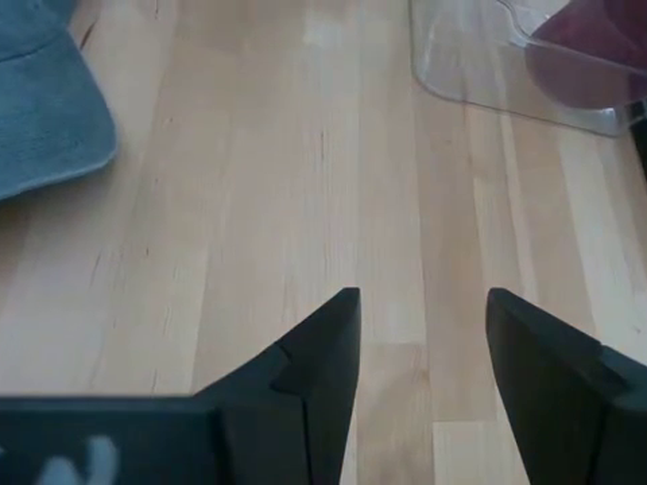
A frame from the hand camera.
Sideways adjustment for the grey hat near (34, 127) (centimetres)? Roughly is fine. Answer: 19 to the left
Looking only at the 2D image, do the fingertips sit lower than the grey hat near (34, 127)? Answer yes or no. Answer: yes
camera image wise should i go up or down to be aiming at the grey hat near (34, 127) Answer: up
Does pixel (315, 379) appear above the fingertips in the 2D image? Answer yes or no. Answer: no
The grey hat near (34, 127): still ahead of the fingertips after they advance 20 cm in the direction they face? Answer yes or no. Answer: no
